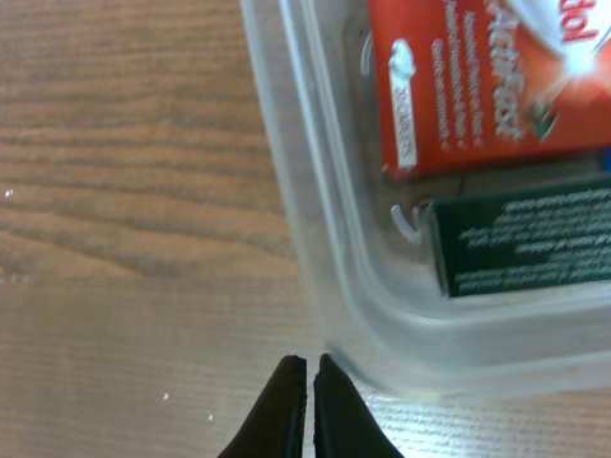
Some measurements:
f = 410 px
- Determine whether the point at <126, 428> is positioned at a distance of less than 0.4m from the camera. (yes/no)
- Yes
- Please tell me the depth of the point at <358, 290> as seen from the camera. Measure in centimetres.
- 16.7cm
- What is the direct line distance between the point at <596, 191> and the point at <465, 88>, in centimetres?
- 5.2cm
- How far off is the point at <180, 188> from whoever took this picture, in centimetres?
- 18.3cm
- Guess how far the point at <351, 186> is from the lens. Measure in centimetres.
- 16.8cm
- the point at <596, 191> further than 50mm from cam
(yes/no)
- Yes
